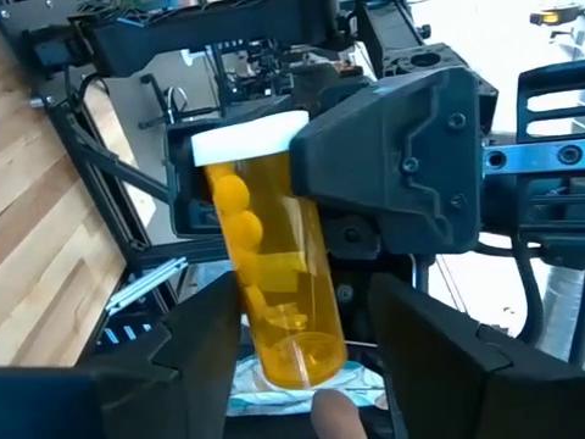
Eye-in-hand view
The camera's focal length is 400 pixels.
Cam-frame fingertip up/down to face the orange medicine bottle at (x=271, y=227) = up
L/R of the orange medicine bottle at (x=271, y=227) w.r.t. gripper = left
